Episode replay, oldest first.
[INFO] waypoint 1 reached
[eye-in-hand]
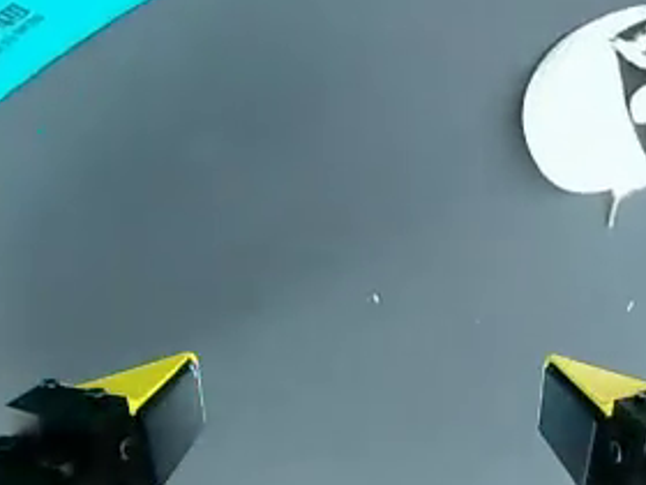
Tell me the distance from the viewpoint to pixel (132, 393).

0.088 meters

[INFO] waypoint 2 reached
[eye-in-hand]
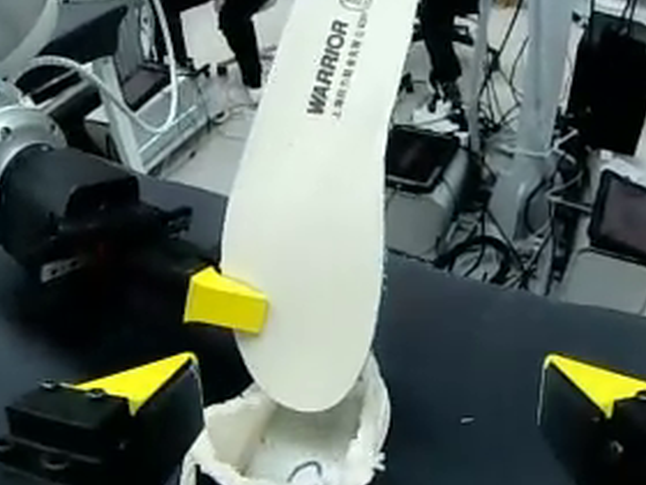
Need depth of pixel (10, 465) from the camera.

0.063 meters

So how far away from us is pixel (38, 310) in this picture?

0.420 meters

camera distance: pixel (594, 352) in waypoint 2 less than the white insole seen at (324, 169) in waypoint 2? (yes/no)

no

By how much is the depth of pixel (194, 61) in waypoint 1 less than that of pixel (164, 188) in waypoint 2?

0.276 meters

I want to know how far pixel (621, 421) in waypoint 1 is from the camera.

0.068 meters

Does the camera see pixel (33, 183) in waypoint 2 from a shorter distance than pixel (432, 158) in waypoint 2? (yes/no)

yes

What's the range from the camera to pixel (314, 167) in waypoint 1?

0.275 meters

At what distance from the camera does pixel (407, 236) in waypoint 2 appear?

1.242 meters

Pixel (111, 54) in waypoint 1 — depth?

0.262 meters

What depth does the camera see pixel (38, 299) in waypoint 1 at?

0.294 meters

